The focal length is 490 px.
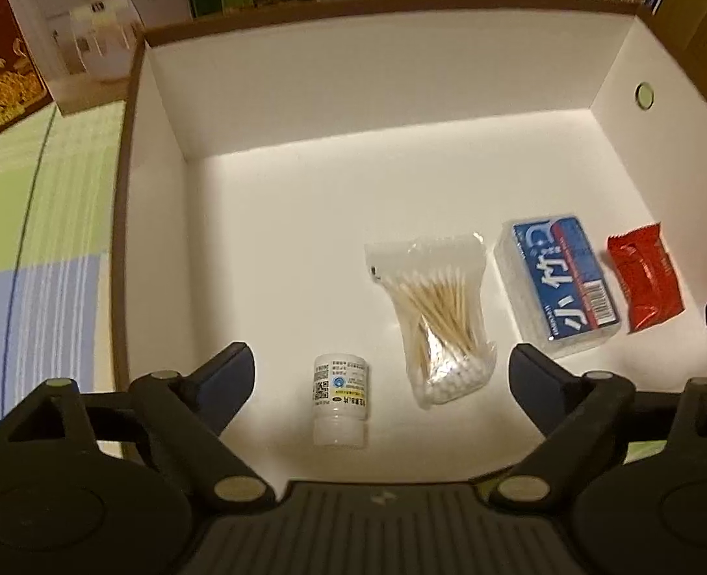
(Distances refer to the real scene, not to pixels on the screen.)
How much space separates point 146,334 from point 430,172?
225 millimetres

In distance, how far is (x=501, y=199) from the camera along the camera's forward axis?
322 millimetres

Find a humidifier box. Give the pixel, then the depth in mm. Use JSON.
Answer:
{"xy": [83, 2], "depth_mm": 258}

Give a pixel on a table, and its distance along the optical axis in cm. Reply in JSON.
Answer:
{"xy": [5, 236], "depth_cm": 29.4}

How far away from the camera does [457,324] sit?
265mm

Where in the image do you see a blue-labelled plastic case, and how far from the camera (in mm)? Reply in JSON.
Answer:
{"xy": [559, 287], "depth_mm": 260}

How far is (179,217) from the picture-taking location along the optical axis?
28.2 centimetres

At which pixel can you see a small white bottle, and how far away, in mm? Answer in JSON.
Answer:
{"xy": [339, 400], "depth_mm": 238}

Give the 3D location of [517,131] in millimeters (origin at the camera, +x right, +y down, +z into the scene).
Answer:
(128, -121, 349)

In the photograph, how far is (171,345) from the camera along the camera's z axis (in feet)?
0.706

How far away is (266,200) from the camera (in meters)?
0.315

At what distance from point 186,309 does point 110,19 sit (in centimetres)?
22.0

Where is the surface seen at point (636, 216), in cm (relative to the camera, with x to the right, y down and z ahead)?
(21.5, -5.0, 32.1)

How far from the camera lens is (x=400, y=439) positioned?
0.256 metres

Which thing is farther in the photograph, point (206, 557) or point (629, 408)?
point (629, 408)

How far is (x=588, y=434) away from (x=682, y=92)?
29.9cm

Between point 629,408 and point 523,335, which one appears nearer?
point 629,408

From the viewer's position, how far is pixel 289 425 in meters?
0.257

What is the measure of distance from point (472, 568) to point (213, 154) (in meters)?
0.325

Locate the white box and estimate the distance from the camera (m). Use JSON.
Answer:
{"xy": [388, 80], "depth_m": 0.296}

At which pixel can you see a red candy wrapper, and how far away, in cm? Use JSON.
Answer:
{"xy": [645, 285], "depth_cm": 27.2}

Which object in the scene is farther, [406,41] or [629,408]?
[406,41]

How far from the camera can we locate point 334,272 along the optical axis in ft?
0.971
